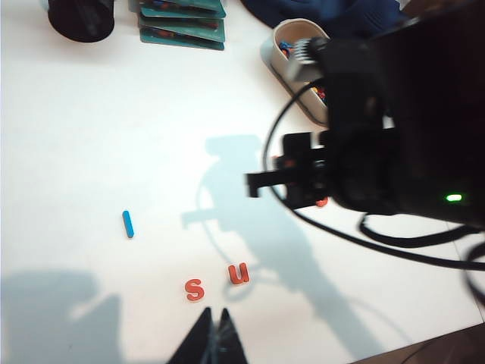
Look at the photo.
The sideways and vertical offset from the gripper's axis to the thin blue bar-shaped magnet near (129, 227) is 13.0 cm left and 15.6 cm down.
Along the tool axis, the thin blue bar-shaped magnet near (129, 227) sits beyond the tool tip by 25.4 cm.
